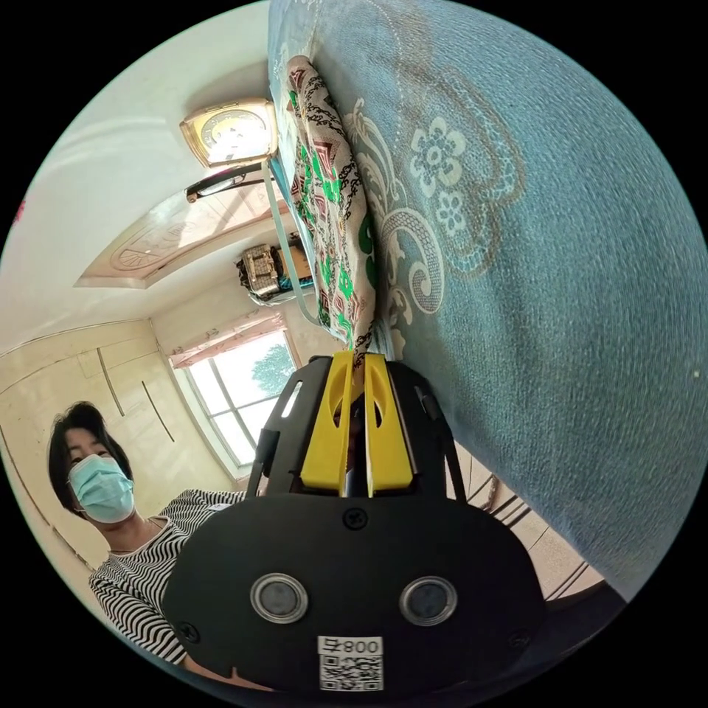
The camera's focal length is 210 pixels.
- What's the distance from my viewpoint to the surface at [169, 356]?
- approximately 8.2 ft
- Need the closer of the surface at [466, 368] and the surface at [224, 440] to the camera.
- the surface at [466, 368]
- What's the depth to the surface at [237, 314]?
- approximately 8.6 ft
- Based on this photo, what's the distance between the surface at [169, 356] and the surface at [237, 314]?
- approximately 4.7 ft
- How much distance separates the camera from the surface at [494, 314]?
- approximately 0.2 ft
